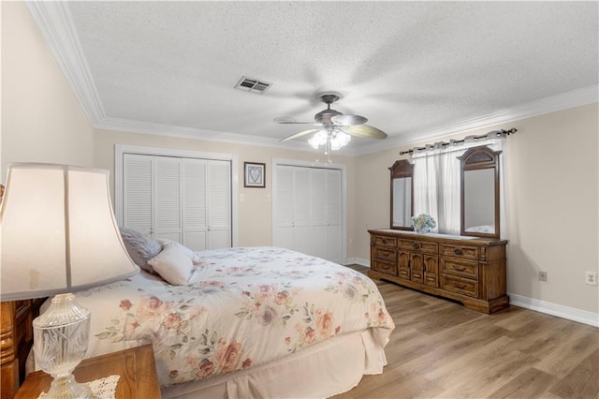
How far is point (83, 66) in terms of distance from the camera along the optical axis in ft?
7.48

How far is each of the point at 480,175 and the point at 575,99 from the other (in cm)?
119

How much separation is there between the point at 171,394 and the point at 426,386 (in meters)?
1.66

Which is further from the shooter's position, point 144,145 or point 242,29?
point 144,145

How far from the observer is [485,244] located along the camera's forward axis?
3.26 metres

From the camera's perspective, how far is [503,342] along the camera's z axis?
258 cm

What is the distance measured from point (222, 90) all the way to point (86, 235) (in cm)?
240

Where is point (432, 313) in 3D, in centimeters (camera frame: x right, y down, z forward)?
(154, 132, 327)

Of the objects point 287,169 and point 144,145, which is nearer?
point 144,145

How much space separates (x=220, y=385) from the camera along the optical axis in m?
1.64

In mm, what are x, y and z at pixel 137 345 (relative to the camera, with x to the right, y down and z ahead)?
(-818, 733, 1422)

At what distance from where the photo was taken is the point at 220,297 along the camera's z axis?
5.59 ft

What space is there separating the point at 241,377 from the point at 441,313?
100 inches

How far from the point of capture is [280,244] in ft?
16.6

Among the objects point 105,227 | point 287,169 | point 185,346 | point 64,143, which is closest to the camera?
point 105,227

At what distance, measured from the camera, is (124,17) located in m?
1.75

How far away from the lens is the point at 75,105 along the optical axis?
8.59 feet

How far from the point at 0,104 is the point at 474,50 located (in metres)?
2.85

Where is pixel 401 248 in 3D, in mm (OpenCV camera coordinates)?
(1545, 741, 4254)

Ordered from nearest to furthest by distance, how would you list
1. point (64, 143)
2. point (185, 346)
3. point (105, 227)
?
point (105, 227) < point (185, 346) < point (64, 143)

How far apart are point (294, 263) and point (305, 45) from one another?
1.79 metres

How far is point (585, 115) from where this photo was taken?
2.97m

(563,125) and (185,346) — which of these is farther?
(563,125)
